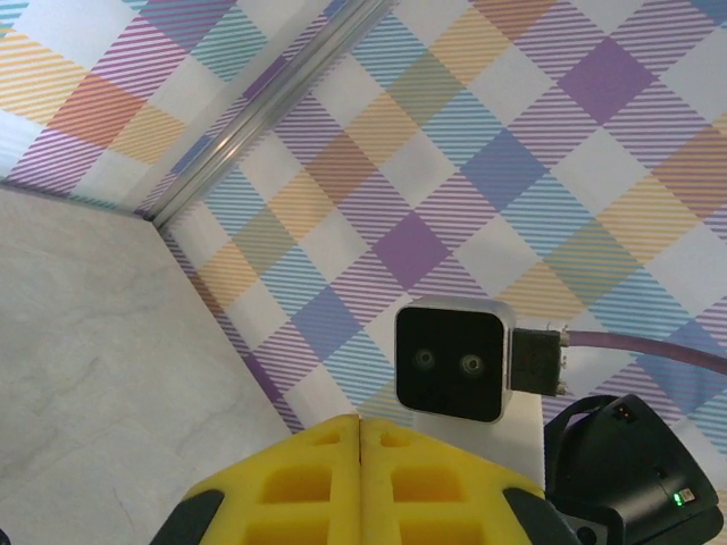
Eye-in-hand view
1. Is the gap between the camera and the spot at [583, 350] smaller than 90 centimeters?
yes
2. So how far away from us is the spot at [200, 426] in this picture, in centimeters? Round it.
51 centimeters
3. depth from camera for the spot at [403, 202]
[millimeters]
683 millimeters
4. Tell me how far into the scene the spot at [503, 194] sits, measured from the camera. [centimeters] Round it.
64 centimeters
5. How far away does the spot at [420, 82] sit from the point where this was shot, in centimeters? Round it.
68 centimeters
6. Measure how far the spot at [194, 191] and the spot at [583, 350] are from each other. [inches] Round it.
26 inches
